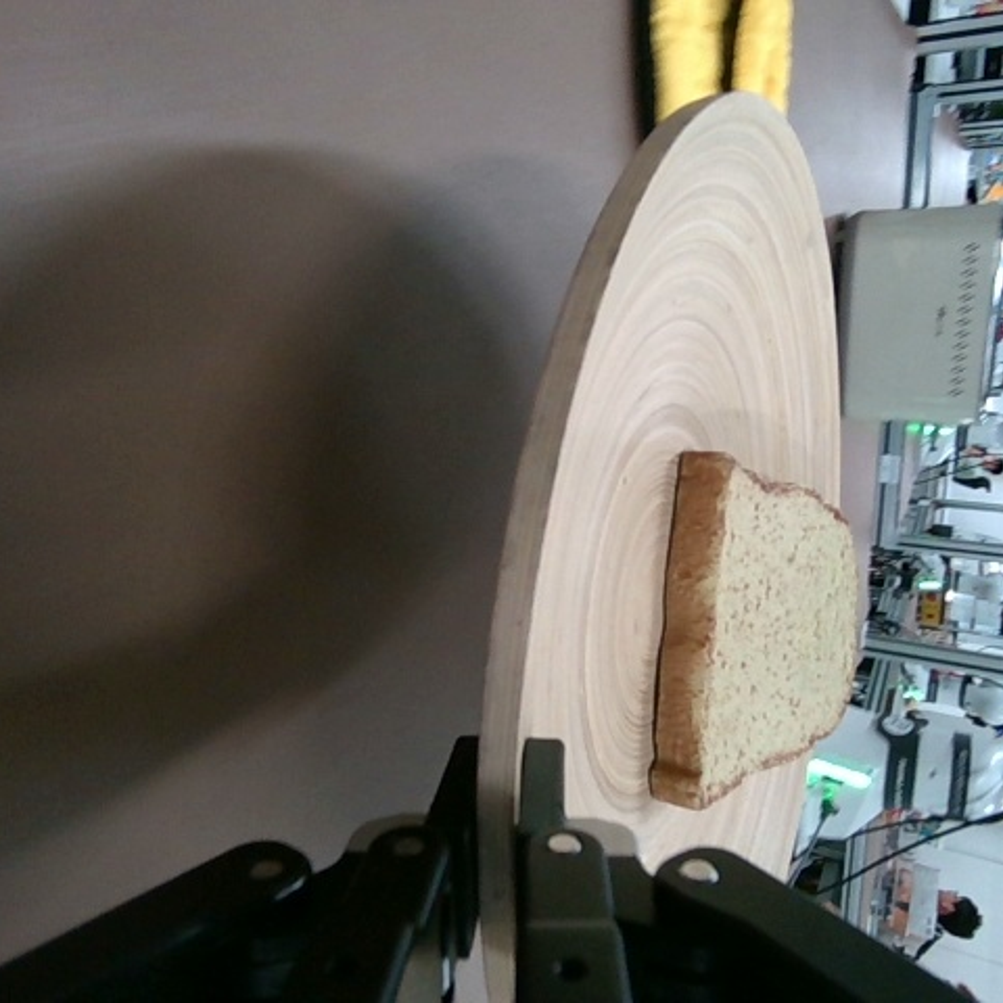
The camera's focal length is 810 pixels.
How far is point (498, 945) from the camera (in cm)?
12.6
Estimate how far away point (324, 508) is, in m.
0.236
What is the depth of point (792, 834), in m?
0.348
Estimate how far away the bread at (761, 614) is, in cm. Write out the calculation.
Physical size: about 10.0 cm
Edge pixels: (744, 781), (775, 484)
Size in pixels = sqrt((775 - 744)^2 + (781 - 484)^2) = 299 px
Depth = focal length * physical size / size in pixels = 810 * 10.0 / 299 = 27.1 cm
